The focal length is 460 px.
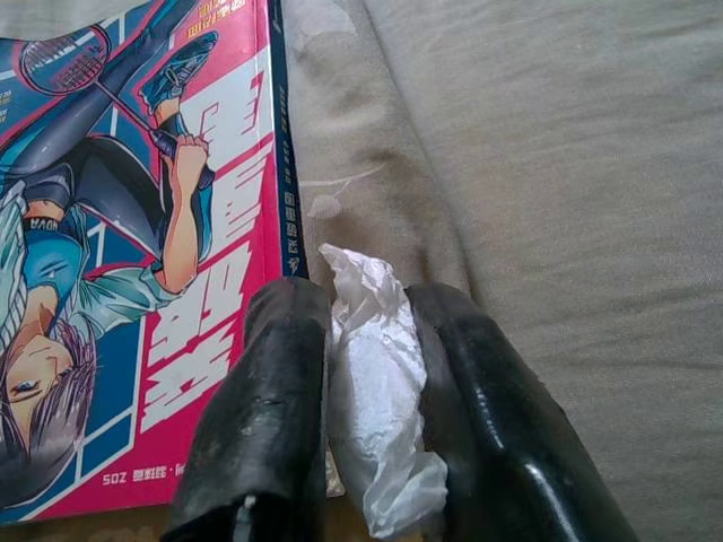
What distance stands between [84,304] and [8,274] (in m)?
0.04

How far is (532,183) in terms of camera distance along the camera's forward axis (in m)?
0.15

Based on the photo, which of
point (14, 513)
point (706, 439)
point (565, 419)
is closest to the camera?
point (565, 419)

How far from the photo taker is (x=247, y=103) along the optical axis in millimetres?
171

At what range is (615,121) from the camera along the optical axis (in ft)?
0.50

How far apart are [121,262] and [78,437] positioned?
0.06m

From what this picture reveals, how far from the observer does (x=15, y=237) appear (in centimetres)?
17.7

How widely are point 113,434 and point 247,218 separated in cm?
7.8

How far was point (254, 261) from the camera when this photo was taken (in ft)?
0.47

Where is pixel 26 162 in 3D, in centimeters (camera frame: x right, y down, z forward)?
(-14.2, -4.6, 19.0)

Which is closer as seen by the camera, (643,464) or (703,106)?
(643,464)

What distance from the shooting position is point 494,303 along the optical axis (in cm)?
13.7

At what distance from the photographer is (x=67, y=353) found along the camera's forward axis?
0.500 ft

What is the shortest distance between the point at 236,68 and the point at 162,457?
0.14 meters

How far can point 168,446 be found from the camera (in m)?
0.13

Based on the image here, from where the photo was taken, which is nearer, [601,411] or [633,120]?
[601,411]

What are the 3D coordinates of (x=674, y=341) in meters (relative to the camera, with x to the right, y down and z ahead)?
(0.087, 0.020, 0.124)
